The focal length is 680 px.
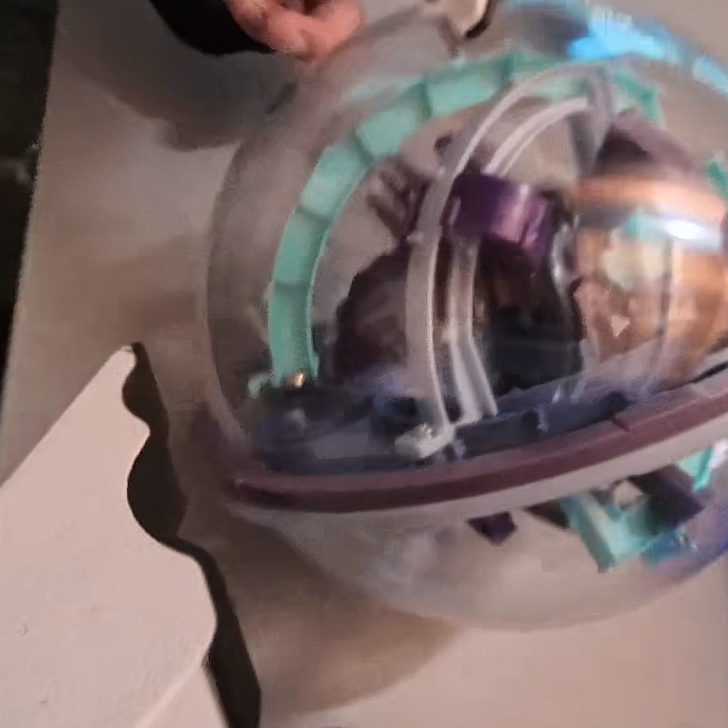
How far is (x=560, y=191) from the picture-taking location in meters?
0.109

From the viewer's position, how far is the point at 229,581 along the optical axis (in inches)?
8.15

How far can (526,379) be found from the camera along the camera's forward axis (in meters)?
0.104

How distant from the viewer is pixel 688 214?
4.28 inches

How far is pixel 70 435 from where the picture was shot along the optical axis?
0.351 feet

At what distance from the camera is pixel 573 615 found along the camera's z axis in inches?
4.76

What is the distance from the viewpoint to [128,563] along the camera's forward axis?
8.4cm

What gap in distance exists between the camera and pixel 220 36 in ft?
0.769
